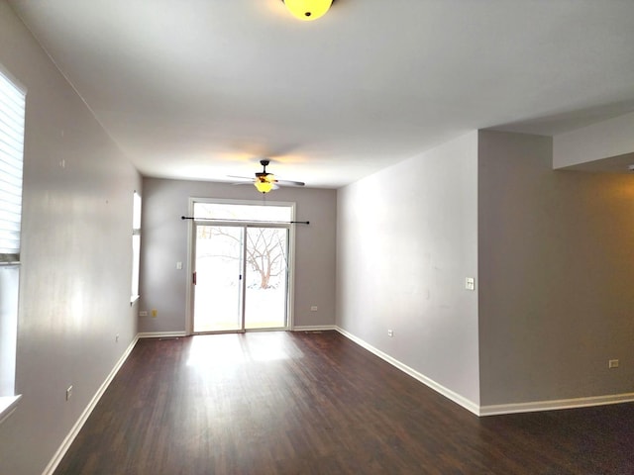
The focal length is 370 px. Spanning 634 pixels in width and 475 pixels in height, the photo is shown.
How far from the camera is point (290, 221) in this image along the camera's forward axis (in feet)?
23.4

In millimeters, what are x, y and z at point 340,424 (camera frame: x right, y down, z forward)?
(205, 1647, 3262)

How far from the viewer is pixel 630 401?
3.89 meters

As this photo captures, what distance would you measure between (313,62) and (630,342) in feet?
14.2

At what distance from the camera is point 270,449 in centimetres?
282

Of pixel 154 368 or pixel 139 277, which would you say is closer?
pixel 154 368

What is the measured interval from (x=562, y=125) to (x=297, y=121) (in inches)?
97.6

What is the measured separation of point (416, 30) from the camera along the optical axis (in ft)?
6.54

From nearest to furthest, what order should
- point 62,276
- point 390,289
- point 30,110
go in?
point 30,110
point 62,276
point 390,289

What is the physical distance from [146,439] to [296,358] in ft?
8.35

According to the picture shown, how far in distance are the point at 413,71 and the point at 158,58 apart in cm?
165

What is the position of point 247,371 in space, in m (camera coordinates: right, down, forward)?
(-0.88, 1.68, 4.64)

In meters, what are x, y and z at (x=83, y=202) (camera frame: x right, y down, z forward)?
(-1.97, -0.30, 3.12)

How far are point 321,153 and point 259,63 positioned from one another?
7.59 ft

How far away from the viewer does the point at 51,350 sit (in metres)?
2.46

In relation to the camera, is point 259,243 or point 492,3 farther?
point 259,243

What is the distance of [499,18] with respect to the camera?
1.88 meters

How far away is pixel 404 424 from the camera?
3289 mm

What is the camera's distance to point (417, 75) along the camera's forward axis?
2516mm

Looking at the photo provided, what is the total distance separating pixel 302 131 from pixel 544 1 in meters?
2.35

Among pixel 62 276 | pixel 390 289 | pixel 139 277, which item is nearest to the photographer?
pixel 62 276

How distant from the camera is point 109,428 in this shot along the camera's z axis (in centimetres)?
309

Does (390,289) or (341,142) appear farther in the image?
(390,289)
